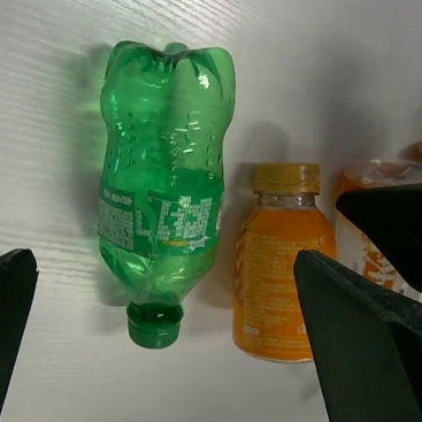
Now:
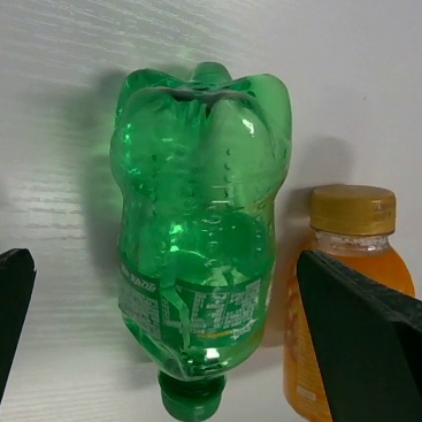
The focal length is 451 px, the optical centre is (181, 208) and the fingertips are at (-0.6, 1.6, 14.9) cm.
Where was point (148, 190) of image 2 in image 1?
[129, 124]
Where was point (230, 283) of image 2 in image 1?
[189, 197]
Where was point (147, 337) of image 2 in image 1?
[120, 260]
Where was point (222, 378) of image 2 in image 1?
[181, 308]
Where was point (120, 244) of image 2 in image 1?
[103, 175]
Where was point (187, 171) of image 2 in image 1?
[158, 110]
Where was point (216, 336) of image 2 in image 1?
[177, 244]
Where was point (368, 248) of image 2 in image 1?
[298, 205]
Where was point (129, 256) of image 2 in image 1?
[111, 180]
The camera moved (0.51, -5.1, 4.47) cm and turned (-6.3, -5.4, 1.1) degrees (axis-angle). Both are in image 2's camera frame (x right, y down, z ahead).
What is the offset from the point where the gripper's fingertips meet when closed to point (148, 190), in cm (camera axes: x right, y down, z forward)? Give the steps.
In image 1: (129, 124)
Lens distortion: small
Without the rotation = (129, 124) rotated by (6.3, 5.4, -1.1) degrees = (169, 73)
Shift in y = 73 − 190 = -117 px
Pixels from centre = 73 − 208 = -135 px
Depth = (focal length × move down − pixels from centre × move ahead) / shift = (451 × (-5.1) − (-135) × 4.47) / (-117) = (-2300.1 − (-603.45)) / (-117) = -1696.65 / (-117) = 14.5 cm
Right of the camera = (x − centre x) × depth / focal length = (148 − 181) × 14.5 / 451 = -1.1 cm
Down from the camera = (y − centre y) × depth / focal length = (190 − 208) × 14.5 / 451 = -0.6 cm
From the fingertips = (right, down, depth) − fingertips = (-1.1, -0.6, 14.5) − (-0.6, 1.6, 14.9) = (-0.5, -2.2, -0.4) cm
Would closing now pinch that exact spot? maybe
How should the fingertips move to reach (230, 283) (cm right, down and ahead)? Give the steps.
In image 1: (189, 197)
Lens distortion: small
Without the rotation = (189, 197) rotated by (6.3, 5.4, -1.1) degrees = (231, 146)
Shift in y = 146 − 283 = -137 px
Pixels from centre = 146 − 208 = -62 px
Depth = (focal length × move down − pixels from centre × move ahead) / shift = (451 × (-5.1) − (-62) × 4.47) / (-137) = (-2300.1 − (-277.14)) / (-137) = -2022.96 / (-137) = 14.8 cm
Right of the camera = (x − centre x) × depth / focal length = (230 − 181) × 14.8 / 451 = 1.6 cm
Down from the camera = (y − centre y) × depth / focal length = (283 − 208) × 14.8 / 451 = 2.5 cm
From the fingertips = (right, down, depth) − fingertips = (1.6, 2.5, 14.8) − (-0.6, 1.6, 14.9) = (2.2, 0.9, -0.1) cm
Would closing now pinch that exact spot? maybe
